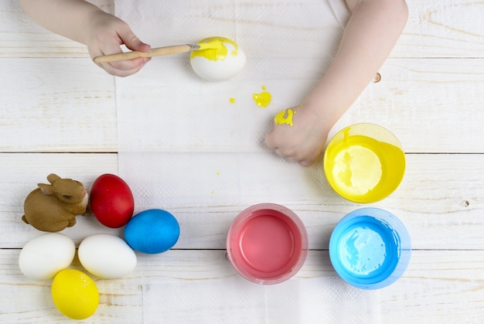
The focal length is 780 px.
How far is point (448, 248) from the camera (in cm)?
79.6
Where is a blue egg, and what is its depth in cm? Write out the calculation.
Location: (152, 231)
Endpoints: (124, 235), (179, 228)
Apparent size = sqrt((179 - 124)**2 + (235 - 228)**2) = 55 px
Physical size ~ 5.4 cm
Distance = focal length * physical size / apparent size = 780 * 5.4 / 55 = 76.6 cm
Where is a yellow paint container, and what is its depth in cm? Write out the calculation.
Location: (364, 162)
Endpoints: (324, 165), (404, 161)
Apparent size = sqrt((404 - 324)**2 + (165 - 161)**2) = 80 px
Physical size ~ 8.1 cm
Distance = focal length * physical size / apparent size = 780 * 8.1 / 80 = 79.0 cm
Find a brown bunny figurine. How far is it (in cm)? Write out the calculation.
Location: (55, 204)
Endpoints: (23, 220), (85, 189)
Apparent size = sqrt((85 - 23)**2 + (220 - 189)**2) = 69 px
Physical size ~ 6.7 cm
Distance = focal length * physical size / apparent size = 780 * 6.7 / 69 = 75.7 cm
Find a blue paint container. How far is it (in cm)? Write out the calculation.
Location: (369, 248)
Endpoints: (329, 244), (410, 252)
Apparent size = sqrt((410 - 329)**2 + (252 - 244)**2) = 81 px
Physical size ~ 8.2 cm
Distance = focal length * physical size / apparent size = 780 * 8.2 / 81 = 79.0 cm
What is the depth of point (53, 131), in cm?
81.3
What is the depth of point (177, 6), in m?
0.824
